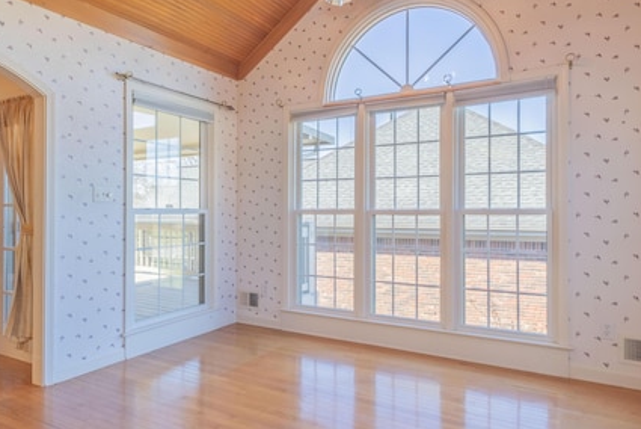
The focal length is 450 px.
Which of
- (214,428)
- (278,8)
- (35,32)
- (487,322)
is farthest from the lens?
(278,8)

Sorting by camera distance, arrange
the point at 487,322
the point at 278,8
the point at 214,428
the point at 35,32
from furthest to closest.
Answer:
the point at 278,8 > the point at 487,322 > the point at 35,32 > the point at 214,428

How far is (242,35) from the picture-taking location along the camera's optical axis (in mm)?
4728

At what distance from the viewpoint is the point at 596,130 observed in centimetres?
346

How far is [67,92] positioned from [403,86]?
2860 millimetres

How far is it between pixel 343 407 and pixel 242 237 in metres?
2.58

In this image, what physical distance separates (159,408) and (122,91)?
8.58 feet

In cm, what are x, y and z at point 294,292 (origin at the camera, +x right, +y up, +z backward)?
(-28, -83, -483)

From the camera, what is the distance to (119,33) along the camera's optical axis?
3844 millimetres

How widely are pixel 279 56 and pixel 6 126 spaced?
268 centimetres

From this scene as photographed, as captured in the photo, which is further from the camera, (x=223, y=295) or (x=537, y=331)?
(x=223, y=295)

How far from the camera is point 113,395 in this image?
10.3ft

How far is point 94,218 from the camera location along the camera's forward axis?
365cm

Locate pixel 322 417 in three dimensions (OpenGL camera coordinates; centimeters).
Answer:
(1, -127, -283)

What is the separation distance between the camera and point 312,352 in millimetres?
4124

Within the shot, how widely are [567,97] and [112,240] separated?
12.7ft

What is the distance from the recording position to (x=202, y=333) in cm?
468

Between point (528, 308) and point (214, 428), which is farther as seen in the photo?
point (528, 308)

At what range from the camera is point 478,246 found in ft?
13.0

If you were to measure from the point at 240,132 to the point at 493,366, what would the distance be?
11.5 ft

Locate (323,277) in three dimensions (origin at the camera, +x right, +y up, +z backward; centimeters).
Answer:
(3, -65, -470)

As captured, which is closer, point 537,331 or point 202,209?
point 537,331

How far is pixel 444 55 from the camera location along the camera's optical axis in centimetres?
405
